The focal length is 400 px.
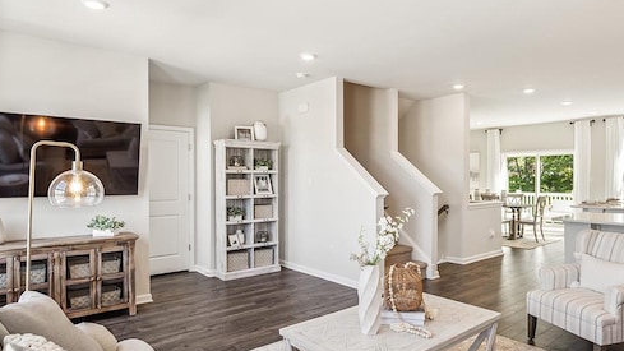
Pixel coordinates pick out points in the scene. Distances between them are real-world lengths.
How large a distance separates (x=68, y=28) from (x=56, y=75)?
0.57 meters

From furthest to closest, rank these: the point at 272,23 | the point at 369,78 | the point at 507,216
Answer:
the point at 507,216
the point at 369,78
the point at 272,23

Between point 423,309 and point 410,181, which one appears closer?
point 423,309

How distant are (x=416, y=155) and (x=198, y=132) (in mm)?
3622

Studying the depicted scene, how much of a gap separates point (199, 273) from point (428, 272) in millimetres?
3163

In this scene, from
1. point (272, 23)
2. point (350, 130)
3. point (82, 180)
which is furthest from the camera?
point (350, 130)

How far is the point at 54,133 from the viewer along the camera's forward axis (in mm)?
3842

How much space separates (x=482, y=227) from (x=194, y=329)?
15.8 ft

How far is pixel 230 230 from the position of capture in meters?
5.56

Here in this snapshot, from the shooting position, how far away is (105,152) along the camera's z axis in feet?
13.5

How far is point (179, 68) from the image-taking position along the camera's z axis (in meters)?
4.86

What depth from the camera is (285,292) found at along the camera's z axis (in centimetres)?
469

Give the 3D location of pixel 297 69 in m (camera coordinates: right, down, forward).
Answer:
(-0.16, -1.27, 4.82)

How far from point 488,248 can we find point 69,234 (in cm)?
587

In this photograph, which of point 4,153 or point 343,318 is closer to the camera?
point 343,318

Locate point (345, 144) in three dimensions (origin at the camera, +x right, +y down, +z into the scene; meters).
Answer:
(0.54, -0.49, 6.34)

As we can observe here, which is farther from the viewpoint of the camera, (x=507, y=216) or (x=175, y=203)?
(x=507, y=216)

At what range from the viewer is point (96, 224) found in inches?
157

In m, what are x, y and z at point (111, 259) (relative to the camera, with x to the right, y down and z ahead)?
(-1.90, 0.80, 3.96)

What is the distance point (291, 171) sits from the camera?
598 cm

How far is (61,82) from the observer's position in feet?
13.1

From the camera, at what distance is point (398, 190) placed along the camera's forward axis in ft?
19.6

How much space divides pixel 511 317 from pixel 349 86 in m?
3.92
